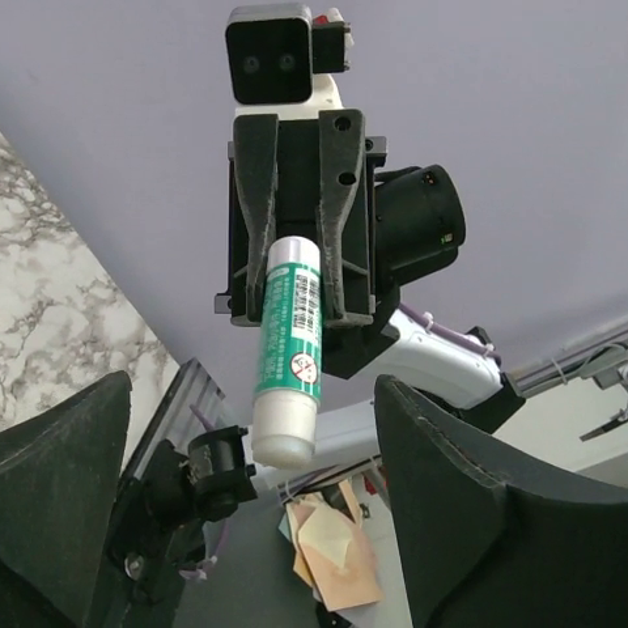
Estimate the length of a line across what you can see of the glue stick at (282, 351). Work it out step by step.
Actual size ~ 1.8 cm
Edge pixels: (260, 350), (320, 354)
Apparent size = sqrt((320 - 260)**2 + (354 - 350)**2) = 60 px
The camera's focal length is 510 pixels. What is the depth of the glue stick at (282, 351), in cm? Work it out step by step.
Distance from the camera = focal length * actual size / apparent size = 510 * 1.8 / 60 = 15.3 cm
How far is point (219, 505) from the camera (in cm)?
54.6
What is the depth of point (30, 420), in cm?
10.5
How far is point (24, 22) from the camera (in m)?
0.693
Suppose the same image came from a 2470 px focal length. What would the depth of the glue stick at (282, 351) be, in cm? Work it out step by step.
Distance from the camera = focal length * actual size / apparent size = 2470 * 1.8 / 60 = 74.1 cm
